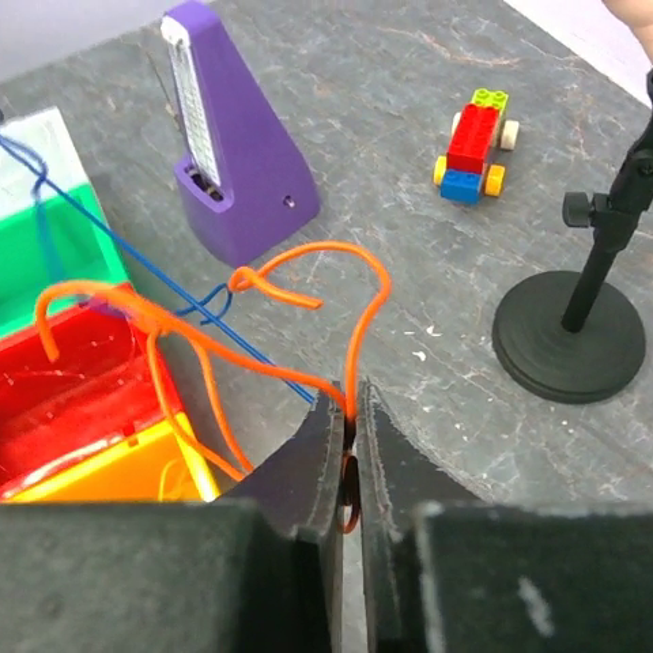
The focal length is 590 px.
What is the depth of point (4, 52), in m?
0.76
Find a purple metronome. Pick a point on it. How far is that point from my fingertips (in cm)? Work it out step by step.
Where the fingertips would meet: pixel (353, 396), depth ≈ 14.9 cm
Purple metronome: pixel (248, 163), depth ≈ 47.2 cm
Ahead = object depth - fingertip depth = 47.2 - 14.9 = 32.3 cm
Right of the fingertips ≈ -8.8 cm
Down from the fingertips ≈ -14.9 cm
Distance = sqrt(ahead^2 + right^2 + down^2) = sqrt(32.3^2 + (-8.8)^2 + (-14.9)^2) = 36.6 cm
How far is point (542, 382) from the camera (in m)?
0.43
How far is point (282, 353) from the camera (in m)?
0.48
